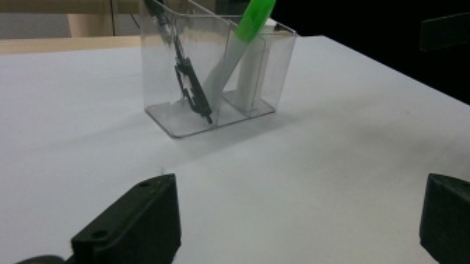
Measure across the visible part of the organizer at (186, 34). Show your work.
True size ≈ 13.1 cm
Edge pixels: (143, 69), (287, 69)
Apparent size = 287 − 143 = 144 px
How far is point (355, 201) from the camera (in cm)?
24.6
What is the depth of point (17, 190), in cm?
18.1
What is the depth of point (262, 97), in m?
0.301
